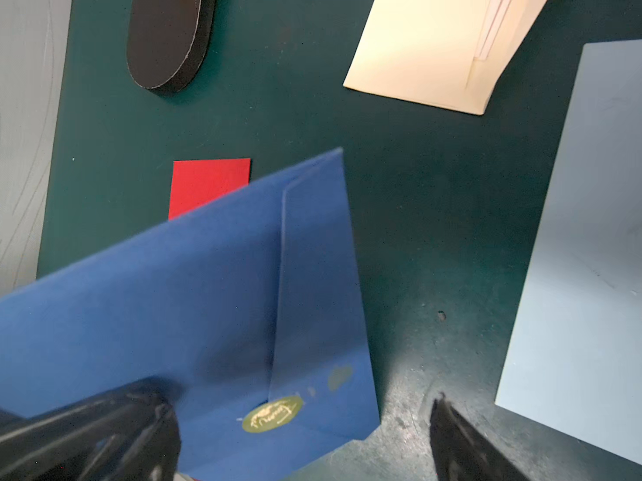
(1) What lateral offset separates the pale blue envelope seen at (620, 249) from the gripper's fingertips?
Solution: 18.2 centimetres to the right.
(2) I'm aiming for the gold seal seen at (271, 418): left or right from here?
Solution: Left.
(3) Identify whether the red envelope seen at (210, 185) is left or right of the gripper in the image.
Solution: Left.
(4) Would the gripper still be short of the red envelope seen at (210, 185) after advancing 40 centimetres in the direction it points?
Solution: No.
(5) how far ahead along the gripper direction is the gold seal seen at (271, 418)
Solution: 2.9 centimetres.
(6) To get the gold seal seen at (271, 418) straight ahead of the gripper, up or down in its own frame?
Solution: Down.
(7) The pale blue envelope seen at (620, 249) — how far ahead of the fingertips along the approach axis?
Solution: 8.9 centimetres.
